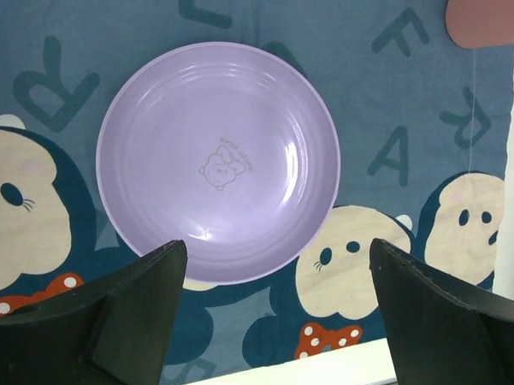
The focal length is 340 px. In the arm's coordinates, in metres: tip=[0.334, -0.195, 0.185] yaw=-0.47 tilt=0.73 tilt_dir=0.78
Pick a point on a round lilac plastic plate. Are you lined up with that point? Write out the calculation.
Round lilac plastic plate: pixel (217, 157)
Spot straight below the gripper: (230, 194)
Gap right in the picture ≈ -0.010 m
Gap up in the picture ≈ 0.033 m
Picture right, in the arm's axes = (cos(yaw), sin(yaw)) = (cos(-0.47), sin(-0.47)) = (0.892, -0.453)
Picture up, in the arm's axes = (-sin(yaw), cos(yaw)) = (0.453, 0.892)
Move = gap right × picture right + gap up × picture up = -0.010 × (0.892, -0.453) + 0.033 × (0.453, 0.892) = (0.006, 0.034) m
New position = tip + move = (0.334, -0.195) + (0.006, 0.034) = (0.340, -0.161) m
Length of the move = √(0.006² + 0.034²) = 0.035 m
Lined up (within 0.02 m)? 0.035 ≥ 0.02, so no
